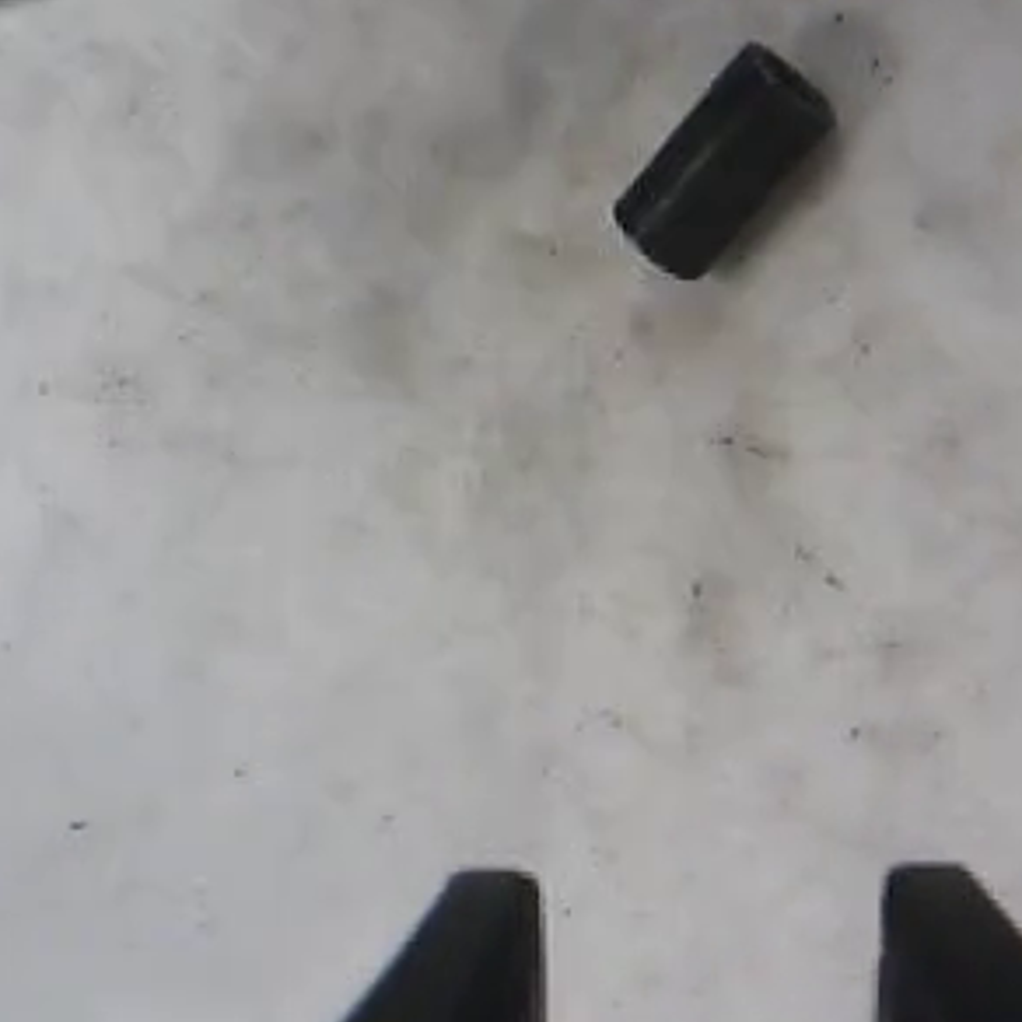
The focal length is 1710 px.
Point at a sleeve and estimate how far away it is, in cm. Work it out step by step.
Position in the image: (729, 162)
Edges: (648, 257), (800, 73)
Size in pixels = sqrt((800 - 648)^2 + (257 - 73)^2) = 239 px
Physical size ≈ 3.6 cm
Depth = focal length * physical size / size in pixels = 1710 * 3.6 / 239 = 25.8 cm
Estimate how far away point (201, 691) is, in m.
0.335
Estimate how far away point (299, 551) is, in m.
0.321
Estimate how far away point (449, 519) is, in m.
0.304
